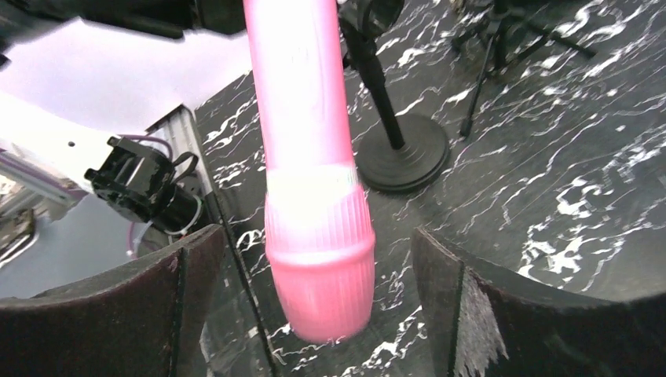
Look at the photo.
- Split the photo with one vertical cut so the black mic tripod seen at [503, 16] and the black stand post seen at [403, 155] land in different parts: is the black mic tripod seen at [503, 16] in the left or right part?
Options: left | right
- right
- If you walked around to the far side and faced the camera, would the black mic tripod seen at [503, 16] be on your right or left relative to the black stand post seen at [403, 155]?
Options: left | right
- left
- Picture a shutter sliding down over the image from the top. Which gets covered first: the black stand post seen at [403, 155] or the black mic tripod seen at [503, 16]?
Options: the black stand post | the black mic tripod
- the black mic tripod
